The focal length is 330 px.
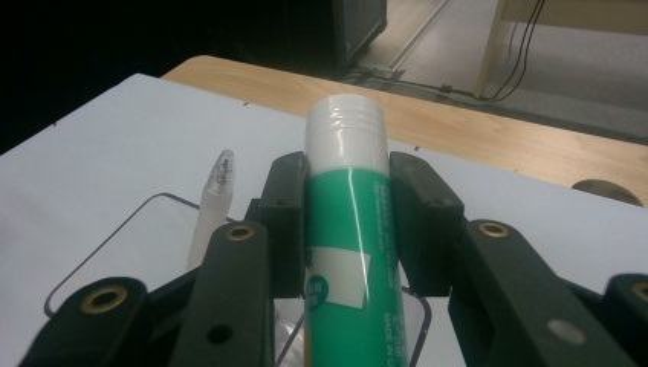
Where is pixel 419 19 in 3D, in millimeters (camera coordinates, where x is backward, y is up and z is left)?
(-2130, 1057, -619)

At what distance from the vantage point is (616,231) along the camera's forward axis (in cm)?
22.5

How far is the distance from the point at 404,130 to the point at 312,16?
3.647 feet

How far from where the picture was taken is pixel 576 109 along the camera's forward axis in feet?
4.463

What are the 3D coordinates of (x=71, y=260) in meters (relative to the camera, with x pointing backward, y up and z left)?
(-0.257, -0.060, 0.197)

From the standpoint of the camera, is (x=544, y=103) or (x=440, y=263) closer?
(x=440, y=263)

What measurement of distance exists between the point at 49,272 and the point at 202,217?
0.210 m

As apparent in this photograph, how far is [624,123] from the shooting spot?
1.276m

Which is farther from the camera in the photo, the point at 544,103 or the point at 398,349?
the point at 544,103

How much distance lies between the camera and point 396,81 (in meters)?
1.643

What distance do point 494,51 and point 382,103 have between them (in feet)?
4.162

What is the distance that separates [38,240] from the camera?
10.78 inches

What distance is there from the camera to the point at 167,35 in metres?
1.113

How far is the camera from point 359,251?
70 millimetres

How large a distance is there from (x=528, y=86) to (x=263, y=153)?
1594 mm

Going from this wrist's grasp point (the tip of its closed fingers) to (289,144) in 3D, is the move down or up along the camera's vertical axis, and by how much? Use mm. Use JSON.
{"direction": "up", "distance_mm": 44}

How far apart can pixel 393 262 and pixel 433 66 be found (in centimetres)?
183.9

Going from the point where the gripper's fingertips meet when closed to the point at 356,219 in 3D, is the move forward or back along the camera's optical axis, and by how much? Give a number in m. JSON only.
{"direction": "back", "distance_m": 0.039}

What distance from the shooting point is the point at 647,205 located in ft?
0.847

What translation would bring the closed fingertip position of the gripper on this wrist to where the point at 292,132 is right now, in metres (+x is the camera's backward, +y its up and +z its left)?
(-0.223, 0.058, 0.040)

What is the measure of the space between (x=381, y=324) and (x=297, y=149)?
26.2 centimetres

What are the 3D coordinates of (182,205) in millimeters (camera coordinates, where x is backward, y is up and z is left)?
(-148, -10, 63)

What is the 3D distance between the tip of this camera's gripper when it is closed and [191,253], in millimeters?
68

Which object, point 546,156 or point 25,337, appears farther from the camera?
point 546,156

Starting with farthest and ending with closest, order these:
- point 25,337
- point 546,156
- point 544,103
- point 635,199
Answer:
point 544,103 > point 546,156 > point 635,199 > point 25,337

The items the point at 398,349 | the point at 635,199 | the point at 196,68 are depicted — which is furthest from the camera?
the point at 196,68

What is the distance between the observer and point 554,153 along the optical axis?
0.305 meters
